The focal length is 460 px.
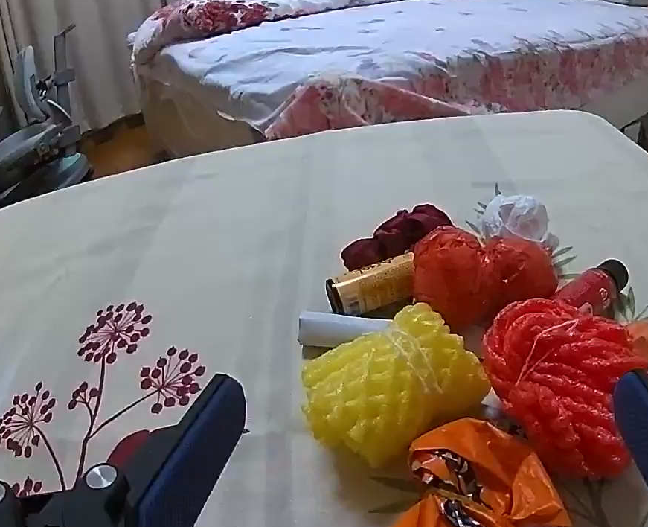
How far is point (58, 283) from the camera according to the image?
0.326 metres

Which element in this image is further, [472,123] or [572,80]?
[572,80]

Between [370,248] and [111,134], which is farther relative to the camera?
[111,134]

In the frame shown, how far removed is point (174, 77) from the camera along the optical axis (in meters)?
1.202

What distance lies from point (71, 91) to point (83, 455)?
9.084 feet

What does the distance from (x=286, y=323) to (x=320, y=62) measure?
1.926ft

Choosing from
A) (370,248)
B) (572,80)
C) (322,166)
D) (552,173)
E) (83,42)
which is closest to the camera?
(370,248)

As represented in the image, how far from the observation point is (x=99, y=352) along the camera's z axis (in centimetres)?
25.9

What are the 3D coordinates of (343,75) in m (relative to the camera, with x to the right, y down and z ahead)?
(0.018, -0.249, 0.574)

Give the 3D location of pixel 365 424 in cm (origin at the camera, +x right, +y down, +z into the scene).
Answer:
(1.3, 5.6, 15.2)

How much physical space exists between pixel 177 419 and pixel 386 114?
528 mm

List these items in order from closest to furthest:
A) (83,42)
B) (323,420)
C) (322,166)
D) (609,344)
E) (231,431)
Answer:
(231,431) → (609,344) → (323,420) → (322,166) → (83,42)

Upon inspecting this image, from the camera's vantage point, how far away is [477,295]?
0.204 meters

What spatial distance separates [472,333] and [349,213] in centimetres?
14.1

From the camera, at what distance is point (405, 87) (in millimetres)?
672

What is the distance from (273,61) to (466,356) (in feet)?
2.543

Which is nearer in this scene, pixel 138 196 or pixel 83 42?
pixel 138 196

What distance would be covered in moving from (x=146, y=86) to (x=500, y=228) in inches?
80.55

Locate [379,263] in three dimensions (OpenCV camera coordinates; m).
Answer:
(0.030, 0.000, 0.245)

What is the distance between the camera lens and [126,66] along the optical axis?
2.425 m

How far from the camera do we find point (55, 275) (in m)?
0.335

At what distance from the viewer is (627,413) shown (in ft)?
0.280

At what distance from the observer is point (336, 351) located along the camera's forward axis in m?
0.181
